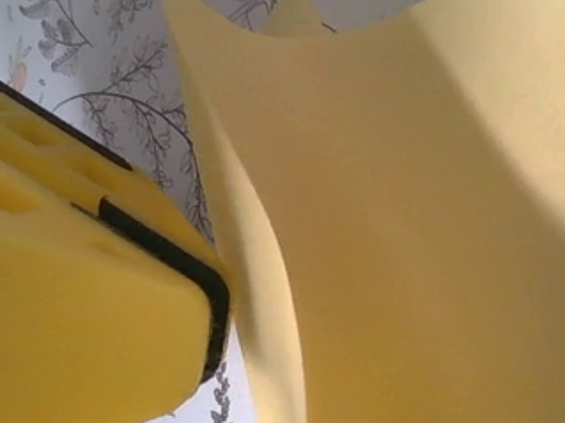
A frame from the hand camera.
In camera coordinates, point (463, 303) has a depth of 8.7 cm.
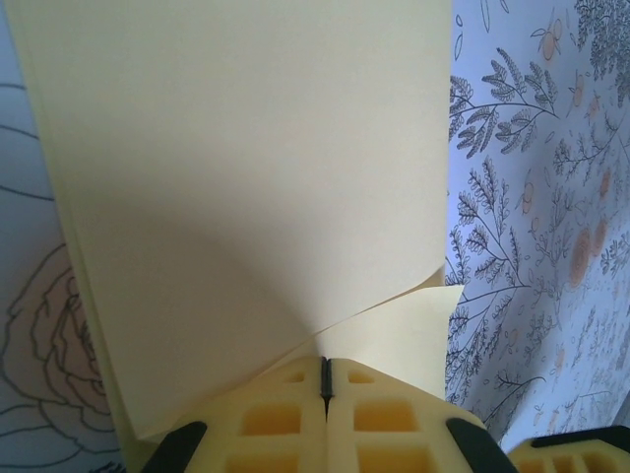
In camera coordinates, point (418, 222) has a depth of 11.5 cm.
